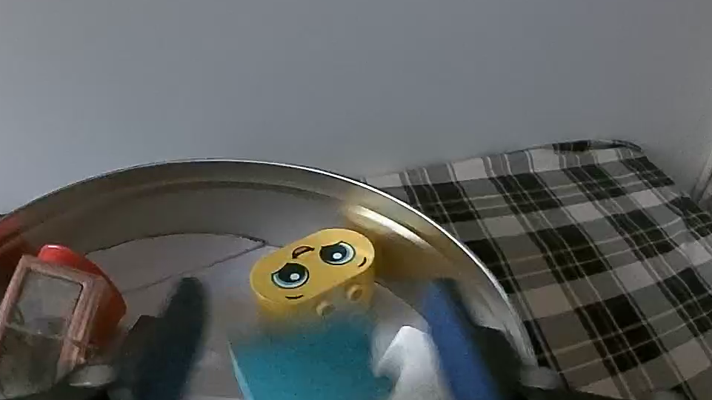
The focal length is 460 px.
Prompt: Rotate the picture 90 degrees clockwise: which edge, bottom or top, is the tray seen at 235,170 now closer to?
Response: Top

Prompt: Is a small leftward camera yaw a good way to centre the framed box seen at 43,333?
Response: Yes

Prompt: Is it false that the framed box seen at 43,333 sits right of the photo's centre?
Response: Yes

